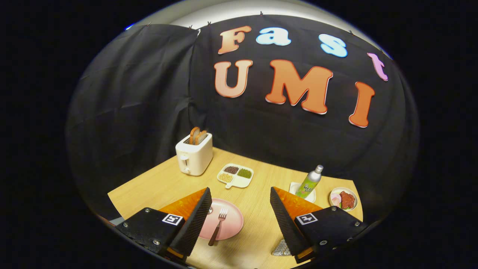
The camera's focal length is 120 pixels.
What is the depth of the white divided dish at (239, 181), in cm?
60.4
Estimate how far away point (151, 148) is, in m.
0.83
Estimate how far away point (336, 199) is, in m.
0.41
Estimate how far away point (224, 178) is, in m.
0.56
